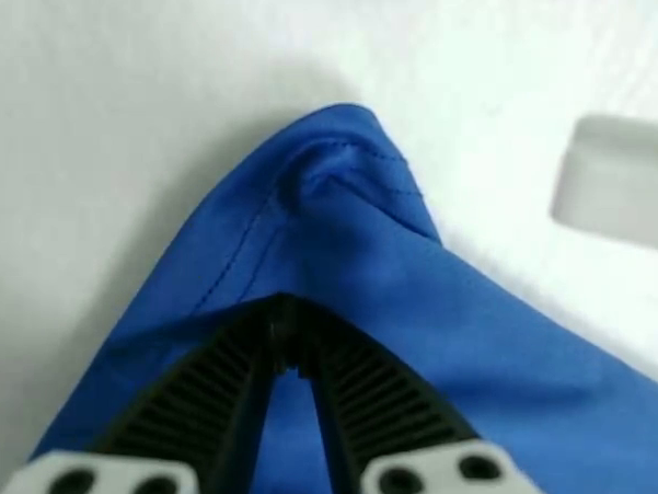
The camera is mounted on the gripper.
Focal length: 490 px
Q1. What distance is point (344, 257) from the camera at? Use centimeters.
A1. 11.9 centimeters

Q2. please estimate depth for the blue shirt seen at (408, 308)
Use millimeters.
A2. 123 millimeters

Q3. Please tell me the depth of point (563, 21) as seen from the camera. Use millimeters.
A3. 117 millimeters

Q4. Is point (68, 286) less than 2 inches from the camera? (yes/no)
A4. no

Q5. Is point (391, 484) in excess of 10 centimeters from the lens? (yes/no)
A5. no

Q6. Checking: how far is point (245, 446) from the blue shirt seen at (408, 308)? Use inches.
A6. 2.0 inches

